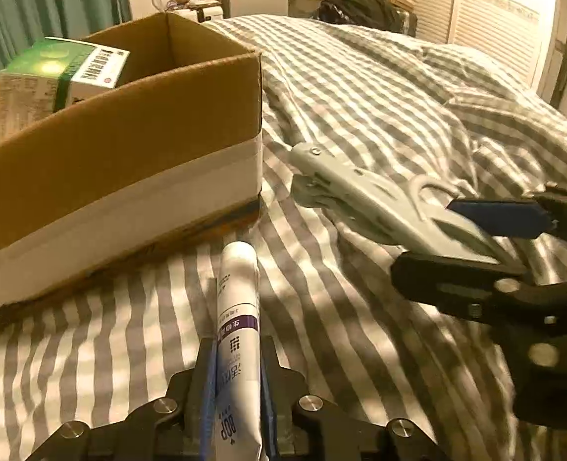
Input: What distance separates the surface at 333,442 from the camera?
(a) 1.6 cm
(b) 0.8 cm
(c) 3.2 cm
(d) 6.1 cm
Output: (d) 6.1 cm
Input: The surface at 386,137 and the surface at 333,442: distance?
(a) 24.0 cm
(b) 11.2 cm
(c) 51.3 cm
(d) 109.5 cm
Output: (a) 24.0 cm
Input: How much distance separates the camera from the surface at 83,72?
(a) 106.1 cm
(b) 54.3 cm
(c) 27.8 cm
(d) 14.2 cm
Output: (d) 14.2 cm
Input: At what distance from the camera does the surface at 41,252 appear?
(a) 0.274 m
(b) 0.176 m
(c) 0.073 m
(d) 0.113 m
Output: (d) 0.113 m
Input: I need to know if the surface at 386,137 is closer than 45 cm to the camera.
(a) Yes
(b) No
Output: (a) Yes
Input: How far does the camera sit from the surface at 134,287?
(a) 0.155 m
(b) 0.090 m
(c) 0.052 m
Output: (a) 0.155 m
